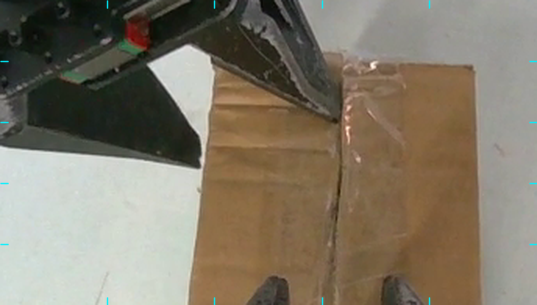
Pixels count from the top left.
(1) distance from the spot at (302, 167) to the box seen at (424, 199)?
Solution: 0.046 meters
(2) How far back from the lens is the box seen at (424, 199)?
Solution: 0.240 meters
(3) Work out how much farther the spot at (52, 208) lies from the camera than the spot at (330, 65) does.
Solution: 0.123 meters
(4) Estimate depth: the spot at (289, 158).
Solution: 0.243 meters
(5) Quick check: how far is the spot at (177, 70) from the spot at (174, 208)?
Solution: 0.083 meters
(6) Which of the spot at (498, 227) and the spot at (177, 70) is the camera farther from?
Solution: The spot at (177, 70)
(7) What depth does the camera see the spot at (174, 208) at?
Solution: 0.365 meters
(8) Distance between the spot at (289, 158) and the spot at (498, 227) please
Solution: 0.154 meters
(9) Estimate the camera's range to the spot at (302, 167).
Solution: 0.242 meters
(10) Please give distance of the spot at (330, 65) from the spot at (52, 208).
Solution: 0.195 meters
